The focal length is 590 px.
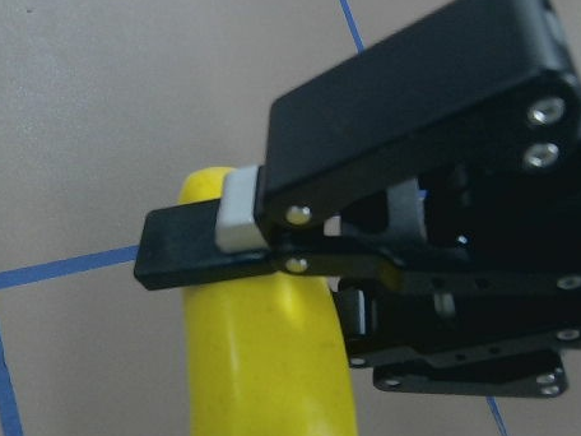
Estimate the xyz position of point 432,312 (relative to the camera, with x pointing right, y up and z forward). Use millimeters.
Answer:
(44, -29, 184)

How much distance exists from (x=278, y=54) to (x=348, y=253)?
0.41 metres

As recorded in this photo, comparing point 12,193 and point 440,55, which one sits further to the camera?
point 12,193

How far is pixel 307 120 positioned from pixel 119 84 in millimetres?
324

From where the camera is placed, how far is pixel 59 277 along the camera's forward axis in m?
0.37

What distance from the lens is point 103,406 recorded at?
0.36 meters

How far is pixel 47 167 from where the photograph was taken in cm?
38.5

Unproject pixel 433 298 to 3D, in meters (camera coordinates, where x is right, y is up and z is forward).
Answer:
(0.044, -0.025, 0.185)

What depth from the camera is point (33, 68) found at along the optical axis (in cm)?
40.1

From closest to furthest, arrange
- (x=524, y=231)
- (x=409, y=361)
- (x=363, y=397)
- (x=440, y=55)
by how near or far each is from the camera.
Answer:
(x=440, y=55)
(x=524, y=231)
(x=409, y=361)
(x=363, y=397)

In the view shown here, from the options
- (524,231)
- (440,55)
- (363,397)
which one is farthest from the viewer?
(363,397)

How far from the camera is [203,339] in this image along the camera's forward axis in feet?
0.57

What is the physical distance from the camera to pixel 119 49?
0.44 metres

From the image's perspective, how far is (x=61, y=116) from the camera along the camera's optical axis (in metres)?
0.40

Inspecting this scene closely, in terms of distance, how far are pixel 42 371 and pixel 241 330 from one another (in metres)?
0.23

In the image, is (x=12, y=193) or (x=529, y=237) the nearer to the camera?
(x=529, y=237)

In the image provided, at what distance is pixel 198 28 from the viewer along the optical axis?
19.43 inches

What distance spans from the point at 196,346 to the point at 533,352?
10.6 centimetres

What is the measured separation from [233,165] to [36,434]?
9.33 inches

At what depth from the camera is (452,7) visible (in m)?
0.13

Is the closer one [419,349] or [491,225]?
[491,225]

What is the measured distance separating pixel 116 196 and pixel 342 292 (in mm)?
253

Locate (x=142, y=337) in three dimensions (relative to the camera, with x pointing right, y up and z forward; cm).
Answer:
(-9.7, -7.8, 38.5)
